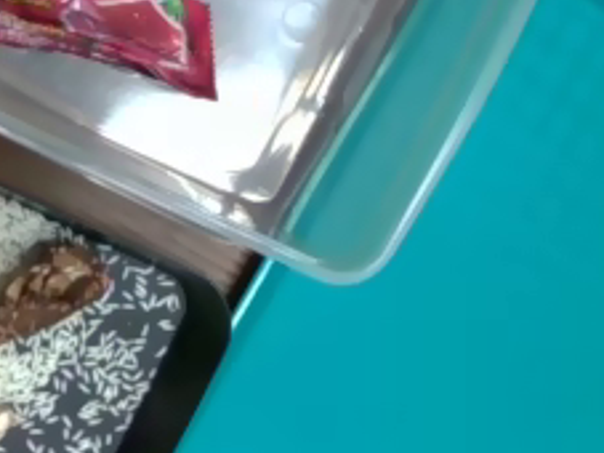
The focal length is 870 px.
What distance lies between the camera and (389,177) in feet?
1.07

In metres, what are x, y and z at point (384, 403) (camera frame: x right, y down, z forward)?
(0.039, 0.086, 0.425)

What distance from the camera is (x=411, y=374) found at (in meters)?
0.43

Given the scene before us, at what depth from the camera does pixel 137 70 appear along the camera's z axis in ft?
1.11

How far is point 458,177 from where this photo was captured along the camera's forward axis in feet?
1.38

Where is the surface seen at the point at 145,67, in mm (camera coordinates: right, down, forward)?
(-62, -61, 337)

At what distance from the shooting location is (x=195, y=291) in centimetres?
38.6

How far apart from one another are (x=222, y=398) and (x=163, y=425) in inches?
1.18

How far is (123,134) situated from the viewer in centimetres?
36.1

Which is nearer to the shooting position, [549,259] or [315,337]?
[315,337]

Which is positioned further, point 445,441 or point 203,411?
point 445,441

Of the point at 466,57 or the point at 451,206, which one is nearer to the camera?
the point at 466,57

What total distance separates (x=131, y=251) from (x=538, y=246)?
19.8cm

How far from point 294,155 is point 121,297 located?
98mm

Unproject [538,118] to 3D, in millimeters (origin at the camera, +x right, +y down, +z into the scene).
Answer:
(108, -49, 428)

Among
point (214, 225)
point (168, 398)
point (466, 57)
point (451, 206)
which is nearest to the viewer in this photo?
point (466, 57)

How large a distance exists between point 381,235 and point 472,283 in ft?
0.48

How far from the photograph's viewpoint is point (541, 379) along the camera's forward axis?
452 millimetres

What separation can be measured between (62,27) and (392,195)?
0.441 ft

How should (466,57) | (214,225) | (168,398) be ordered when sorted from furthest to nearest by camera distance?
(168,398)
(214,225)
(466,57)

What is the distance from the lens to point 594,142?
0.44 meters

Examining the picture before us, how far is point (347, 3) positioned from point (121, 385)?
193 mm

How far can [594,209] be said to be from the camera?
44.6 centimetres
